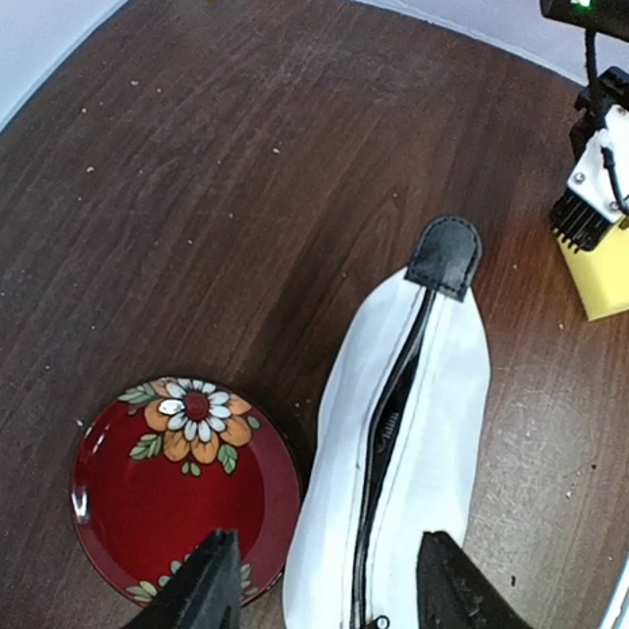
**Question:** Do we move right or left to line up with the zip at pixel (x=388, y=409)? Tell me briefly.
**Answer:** It's right for the zip at pixel (x=388, y=409).

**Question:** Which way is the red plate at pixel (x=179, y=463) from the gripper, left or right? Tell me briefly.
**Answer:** Left.

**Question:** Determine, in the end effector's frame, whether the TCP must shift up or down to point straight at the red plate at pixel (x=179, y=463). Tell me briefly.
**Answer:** Go down.

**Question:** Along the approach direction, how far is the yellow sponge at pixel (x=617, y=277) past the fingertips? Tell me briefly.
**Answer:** That'd be 22.1 cm.

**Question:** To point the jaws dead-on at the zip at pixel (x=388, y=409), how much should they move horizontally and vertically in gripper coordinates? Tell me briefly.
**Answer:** You'd move 2.6 cm right and 3.2 cm down.

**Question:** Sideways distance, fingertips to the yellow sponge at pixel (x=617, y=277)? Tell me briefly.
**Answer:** Around 21.7 cm right.

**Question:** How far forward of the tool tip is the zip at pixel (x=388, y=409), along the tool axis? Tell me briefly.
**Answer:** That'd be 10.1 cm.

